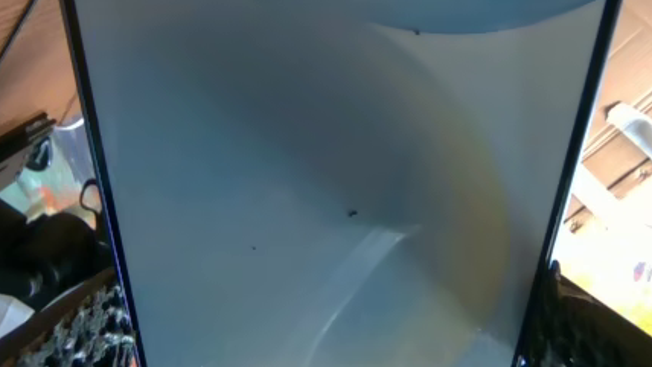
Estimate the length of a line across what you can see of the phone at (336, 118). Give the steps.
Physical span: about 7.3 cm
Edges: (86, 115), (587, 121)
Span in the image = sqrt((587 - 86)^2 + (121 - 115)^2) = 501 px
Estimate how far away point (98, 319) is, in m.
0.08
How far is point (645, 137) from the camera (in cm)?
91.0
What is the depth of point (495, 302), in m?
0.09
